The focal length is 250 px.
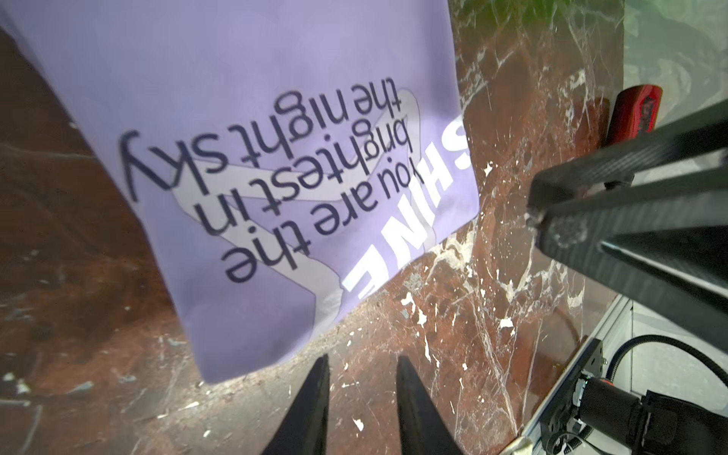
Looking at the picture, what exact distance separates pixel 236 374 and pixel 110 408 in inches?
2.41

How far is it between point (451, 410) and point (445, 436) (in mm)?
217

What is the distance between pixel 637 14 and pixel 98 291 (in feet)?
2.479

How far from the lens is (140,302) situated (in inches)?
4.34

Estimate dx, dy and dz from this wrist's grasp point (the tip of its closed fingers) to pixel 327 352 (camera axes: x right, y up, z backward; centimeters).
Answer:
(-2.2, -2.4, -6.8)

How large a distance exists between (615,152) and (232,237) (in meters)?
0.143

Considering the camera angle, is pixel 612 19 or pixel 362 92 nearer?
pixel 362 92

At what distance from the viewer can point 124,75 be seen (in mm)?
82

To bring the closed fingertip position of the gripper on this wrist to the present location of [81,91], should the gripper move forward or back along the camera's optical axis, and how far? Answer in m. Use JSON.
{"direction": "back", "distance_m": 0.017}

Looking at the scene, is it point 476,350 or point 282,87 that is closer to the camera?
point 282,87

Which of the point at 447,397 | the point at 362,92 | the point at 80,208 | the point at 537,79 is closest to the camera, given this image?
the point at 80,208

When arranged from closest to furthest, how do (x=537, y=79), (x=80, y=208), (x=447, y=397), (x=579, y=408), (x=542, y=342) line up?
(x=80, y=208)
(x=447, y=397)
(x=537, y=79)
(x=542, y=342)
(x=579, y=408)

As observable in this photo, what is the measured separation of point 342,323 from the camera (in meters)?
0.166

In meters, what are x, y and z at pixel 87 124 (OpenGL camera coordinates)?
(-0.085, 0.029, -0.079)

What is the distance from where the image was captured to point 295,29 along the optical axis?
113mm

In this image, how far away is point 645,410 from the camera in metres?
0.323

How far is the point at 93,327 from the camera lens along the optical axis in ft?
0.338

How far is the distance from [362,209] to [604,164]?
9.5 centimetres

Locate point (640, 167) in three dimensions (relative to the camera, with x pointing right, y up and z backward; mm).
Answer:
(94, 18, -86)

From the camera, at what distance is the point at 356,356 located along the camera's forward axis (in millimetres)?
174

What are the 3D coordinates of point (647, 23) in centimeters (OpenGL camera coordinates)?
(47.9, 31.9, -43.0)

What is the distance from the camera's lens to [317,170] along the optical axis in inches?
4.79

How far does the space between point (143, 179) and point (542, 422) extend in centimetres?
48.0

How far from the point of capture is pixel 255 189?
110 millimetres

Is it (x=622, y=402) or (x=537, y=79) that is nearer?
(x=537, y=79)

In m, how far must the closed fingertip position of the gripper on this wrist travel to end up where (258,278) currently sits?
0.055

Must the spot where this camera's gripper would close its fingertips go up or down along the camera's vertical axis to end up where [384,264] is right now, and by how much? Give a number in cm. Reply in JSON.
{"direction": "up", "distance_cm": 3.1}
